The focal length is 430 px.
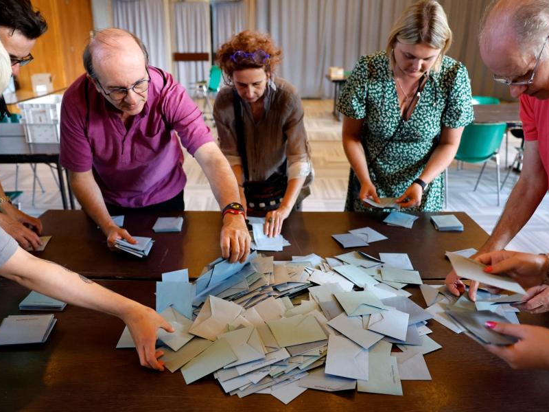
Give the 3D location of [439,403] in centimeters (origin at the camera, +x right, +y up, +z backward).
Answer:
(34, -41, -89)

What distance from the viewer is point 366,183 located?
191 cm

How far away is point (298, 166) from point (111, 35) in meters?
0.94

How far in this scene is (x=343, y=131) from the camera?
2035 mm

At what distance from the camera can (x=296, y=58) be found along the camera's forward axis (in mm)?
9482

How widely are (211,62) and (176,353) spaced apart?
30.9 ft

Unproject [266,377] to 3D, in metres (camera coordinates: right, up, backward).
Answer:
(-0.02, -0.39, -0.96)

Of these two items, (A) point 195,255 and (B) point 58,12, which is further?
(B) point 58,12

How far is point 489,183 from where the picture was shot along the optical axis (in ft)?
15.5

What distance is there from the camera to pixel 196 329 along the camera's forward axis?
110cm

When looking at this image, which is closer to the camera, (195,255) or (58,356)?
(58,356)

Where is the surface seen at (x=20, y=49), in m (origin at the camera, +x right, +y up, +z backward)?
(-0.93, 0.57, -1.55)

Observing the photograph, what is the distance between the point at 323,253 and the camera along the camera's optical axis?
1524mm

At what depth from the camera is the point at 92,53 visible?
55.7 inches

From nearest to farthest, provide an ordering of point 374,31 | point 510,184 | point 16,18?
point 16,18, point 510,184, point 374,31

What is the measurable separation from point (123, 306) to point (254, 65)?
117 centimetres

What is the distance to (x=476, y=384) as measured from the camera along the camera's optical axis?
941mm

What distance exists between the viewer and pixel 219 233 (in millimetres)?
1679

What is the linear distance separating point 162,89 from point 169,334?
3.20 feet

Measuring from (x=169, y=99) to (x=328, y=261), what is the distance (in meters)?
0.86

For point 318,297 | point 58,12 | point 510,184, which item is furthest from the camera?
point 58,12

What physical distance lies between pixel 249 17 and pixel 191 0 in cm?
129
